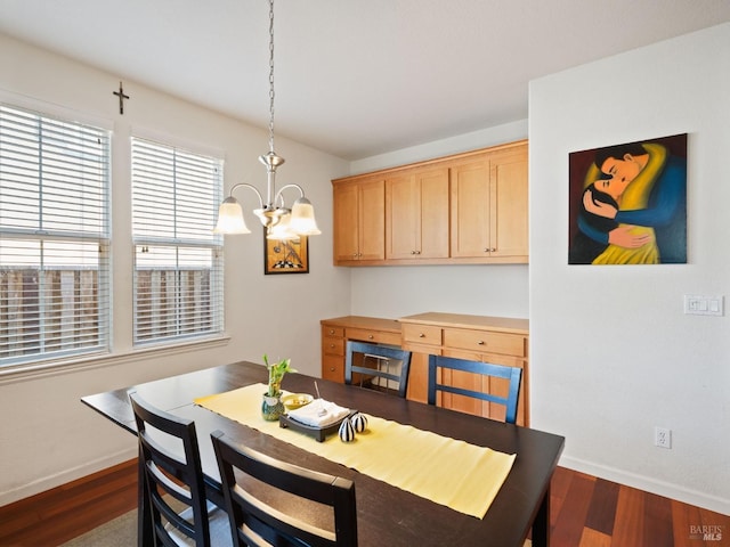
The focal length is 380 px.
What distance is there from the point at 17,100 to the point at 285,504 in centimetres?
275

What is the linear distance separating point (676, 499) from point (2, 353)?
4091 mm

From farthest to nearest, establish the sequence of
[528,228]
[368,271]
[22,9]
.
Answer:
1. [368,271]
2. [528,228]
3. [22,9]

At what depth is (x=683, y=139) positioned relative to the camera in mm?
2232

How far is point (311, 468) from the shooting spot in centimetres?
124

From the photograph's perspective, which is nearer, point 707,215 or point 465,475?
point 465,475

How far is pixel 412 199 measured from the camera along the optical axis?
3814 millimetres

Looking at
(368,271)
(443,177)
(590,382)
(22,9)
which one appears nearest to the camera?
(22,9)

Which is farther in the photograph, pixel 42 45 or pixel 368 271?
pixel 368 271

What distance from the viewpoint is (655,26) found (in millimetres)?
2131

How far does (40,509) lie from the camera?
2.23m

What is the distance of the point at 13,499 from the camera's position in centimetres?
227

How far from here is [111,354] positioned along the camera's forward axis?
2658 mm

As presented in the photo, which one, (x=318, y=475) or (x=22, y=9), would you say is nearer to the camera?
(x=318, y=475)

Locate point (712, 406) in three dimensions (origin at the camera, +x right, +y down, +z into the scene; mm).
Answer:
(1990, 761, 2191)

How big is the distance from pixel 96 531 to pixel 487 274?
11.2 ft

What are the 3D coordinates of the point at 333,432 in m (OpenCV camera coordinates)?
(-0.12, 0.62, 1.50)

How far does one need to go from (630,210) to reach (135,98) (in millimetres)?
3455

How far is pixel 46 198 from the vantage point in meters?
2.40

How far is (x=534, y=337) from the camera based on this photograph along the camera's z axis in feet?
9.21

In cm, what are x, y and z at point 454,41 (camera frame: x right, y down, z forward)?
(52, -136, 224)

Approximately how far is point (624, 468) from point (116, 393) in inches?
120

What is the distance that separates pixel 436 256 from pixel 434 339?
788mm
